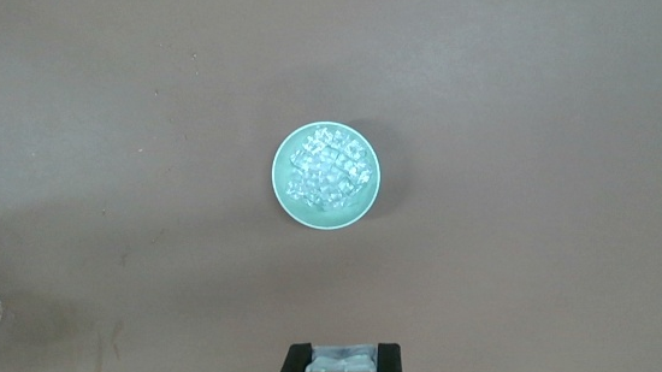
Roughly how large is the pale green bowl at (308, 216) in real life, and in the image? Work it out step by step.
Actual size ≈ 13.4 cm
Opposite edges: (326, 122), (326, 229)
Size in the image = 229 - 122 = 107 px
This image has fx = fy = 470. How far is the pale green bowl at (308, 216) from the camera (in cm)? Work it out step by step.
Distance from the camera = focal length × actual size / size in the image = 470 × 13.4 / 107 = 58.9 cm
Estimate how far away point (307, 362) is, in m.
0.147
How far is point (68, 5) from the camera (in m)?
0.592
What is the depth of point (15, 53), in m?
0.605
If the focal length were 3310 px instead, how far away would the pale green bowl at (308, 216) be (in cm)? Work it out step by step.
Distance from the camera = focal length × actual size / size in the image = 3310 × 13.4 / 107 = 414.5 cm
